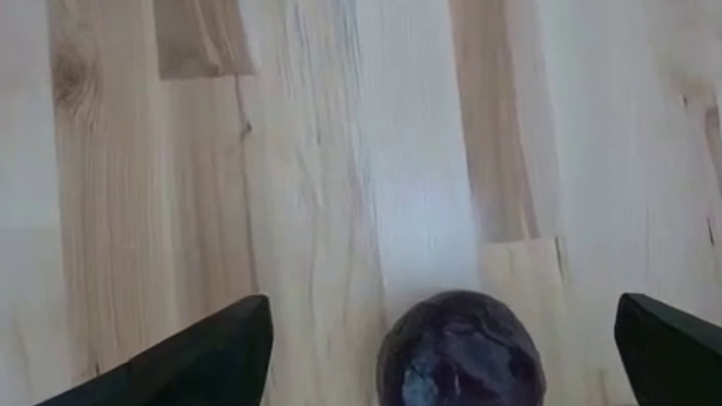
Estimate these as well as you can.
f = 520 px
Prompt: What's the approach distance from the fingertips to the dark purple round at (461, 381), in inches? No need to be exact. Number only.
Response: 2

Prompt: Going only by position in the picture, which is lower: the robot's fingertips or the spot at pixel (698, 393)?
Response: the spot at pixel (698, 393)

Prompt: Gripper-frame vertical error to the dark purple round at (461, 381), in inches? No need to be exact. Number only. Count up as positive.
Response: -2

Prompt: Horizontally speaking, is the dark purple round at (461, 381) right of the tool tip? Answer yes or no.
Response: yes

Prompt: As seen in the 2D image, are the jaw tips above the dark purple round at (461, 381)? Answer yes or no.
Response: yes

